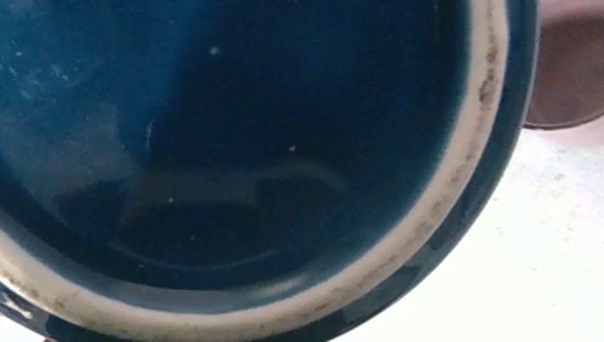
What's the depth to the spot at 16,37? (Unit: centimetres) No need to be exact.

I'd say 8 cm.

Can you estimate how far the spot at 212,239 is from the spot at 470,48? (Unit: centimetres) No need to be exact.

It's about 4 cm.

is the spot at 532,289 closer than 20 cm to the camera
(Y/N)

N

